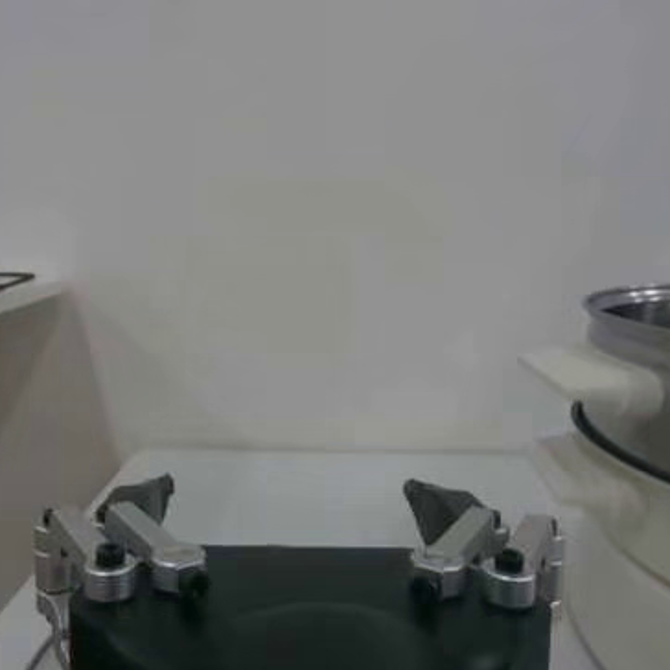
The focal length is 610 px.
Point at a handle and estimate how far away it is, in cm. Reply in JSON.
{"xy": [617, 387], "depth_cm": 30.8}
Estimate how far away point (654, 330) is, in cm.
30.6
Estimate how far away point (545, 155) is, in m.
0.630
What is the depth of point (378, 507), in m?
0.577
